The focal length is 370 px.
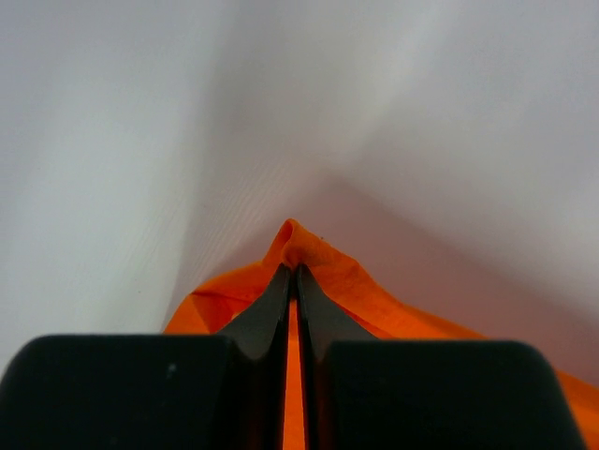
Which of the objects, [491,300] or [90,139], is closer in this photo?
[90,139]

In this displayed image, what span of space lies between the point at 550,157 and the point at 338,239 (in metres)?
0.185

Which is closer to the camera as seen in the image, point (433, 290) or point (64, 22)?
point (64, 22)

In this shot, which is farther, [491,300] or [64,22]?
[491,300]

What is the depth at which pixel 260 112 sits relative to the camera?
280 millimetres

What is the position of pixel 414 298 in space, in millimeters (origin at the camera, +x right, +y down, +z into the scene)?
(103, 65, 333)

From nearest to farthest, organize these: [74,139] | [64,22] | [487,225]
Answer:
[64,22], [74,139], [487,225]

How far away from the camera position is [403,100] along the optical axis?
0.919ft

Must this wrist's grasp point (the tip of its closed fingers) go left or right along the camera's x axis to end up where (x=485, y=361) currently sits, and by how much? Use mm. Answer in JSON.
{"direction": "right", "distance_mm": 20}

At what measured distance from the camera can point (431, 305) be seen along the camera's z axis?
0.336m

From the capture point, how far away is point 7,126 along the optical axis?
279 millimetres

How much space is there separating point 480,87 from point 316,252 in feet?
0.710

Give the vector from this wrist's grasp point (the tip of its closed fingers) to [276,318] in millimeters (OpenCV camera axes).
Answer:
(-3, 4, -58)

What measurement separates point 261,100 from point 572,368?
392mm

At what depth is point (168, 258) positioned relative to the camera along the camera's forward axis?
1.039 feet

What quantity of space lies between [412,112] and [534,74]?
0.096 meters

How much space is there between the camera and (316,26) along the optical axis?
26.3 cm

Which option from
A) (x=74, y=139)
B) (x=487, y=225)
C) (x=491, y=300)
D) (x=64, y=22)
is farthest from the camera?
(x=491, y=300)

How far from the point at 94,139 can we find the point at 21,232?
0.107 meters

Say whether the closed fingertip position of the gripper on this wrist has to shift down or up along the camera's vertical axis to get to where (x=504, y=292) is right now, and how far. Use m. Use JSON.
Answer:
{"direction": "down", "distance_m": 0.042}

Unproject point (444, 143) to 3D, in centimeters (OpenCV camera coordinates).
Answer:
(11.4, -6.6, 29.1)

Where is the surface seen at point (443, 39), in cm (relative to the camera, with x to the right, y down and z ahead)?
(10.5, -13.7, 26.7)

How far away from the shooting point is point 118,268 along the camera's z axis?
31.9cm

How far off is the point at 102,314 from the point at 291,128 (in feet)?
0.782

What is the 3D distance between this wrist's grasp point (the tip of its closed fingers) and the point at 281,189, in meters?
0.158

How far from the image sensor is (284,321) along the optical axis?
0.294ft

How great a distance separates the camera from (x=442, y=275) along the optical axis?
1.072 ft
